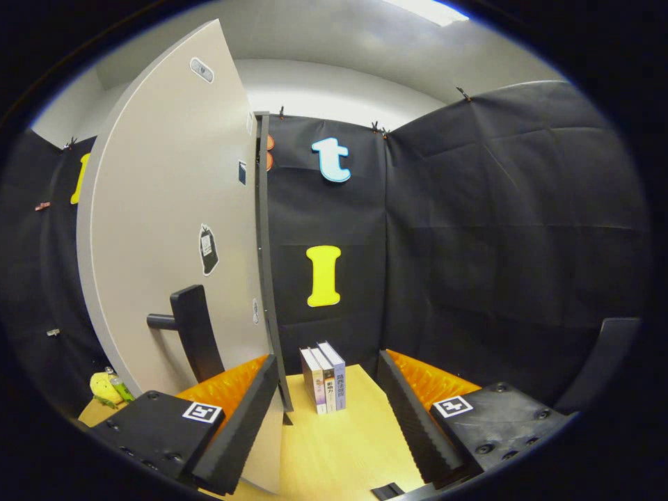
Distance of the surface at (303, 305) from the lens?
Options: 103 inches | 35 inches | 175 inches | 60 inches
35 inches
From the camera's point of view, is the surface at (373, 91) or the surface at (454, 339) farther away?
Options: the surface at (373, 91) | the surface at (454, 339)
the surface at (373, 91)
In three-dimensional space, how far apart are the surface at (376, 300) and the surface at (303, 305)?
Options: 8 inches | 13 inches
13 inches
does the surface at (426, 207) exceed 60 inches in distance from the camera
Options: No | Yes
No
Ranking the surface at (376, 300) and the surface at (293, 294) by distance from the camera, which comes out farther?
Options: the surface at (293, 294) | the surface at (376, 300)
the surface at (376, 300)
